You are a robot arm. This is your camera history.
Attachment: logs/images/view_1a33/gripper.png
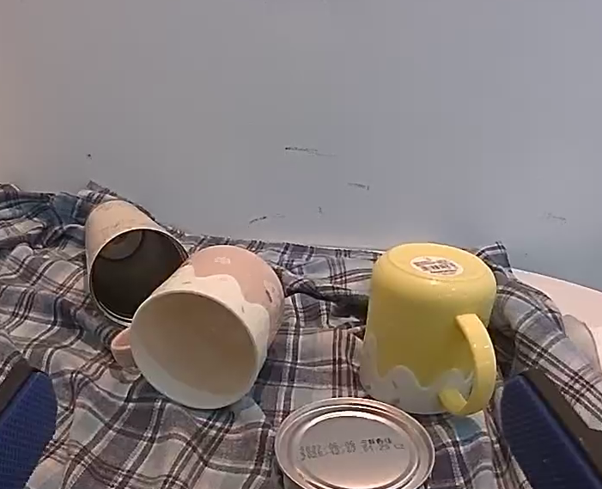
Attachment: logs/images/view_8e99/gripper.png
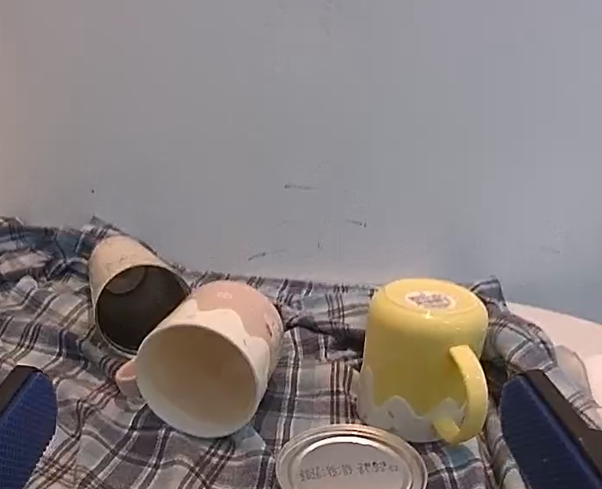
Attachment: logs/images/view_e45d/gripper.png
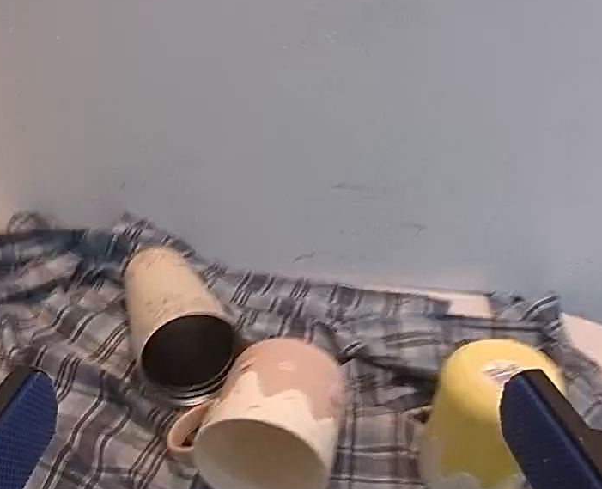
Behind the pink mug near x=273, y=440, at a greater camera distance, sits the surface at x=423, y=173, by 26.1 cm.
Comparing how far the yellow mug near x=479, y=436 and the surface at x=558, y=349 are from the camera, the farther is the surface at x=558, y=349.
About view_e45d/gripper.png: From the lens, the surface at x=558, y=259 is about 56.4 cm away.
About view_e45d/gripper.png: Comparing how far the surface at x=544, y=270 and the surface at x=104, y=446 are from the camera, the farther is the surface at x=544, y=270.
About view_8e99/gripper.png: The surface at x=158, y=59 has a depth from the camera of 58.1 cm.
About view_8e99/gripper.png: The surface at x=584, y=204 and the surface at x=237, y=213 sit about 43.4 cm from each other.
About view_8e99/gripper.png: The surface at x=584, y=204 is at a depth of 59.6 cm.
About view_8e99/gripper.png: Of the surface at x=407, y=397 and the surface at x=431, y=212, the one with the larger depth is the surface at x=431, y=212.
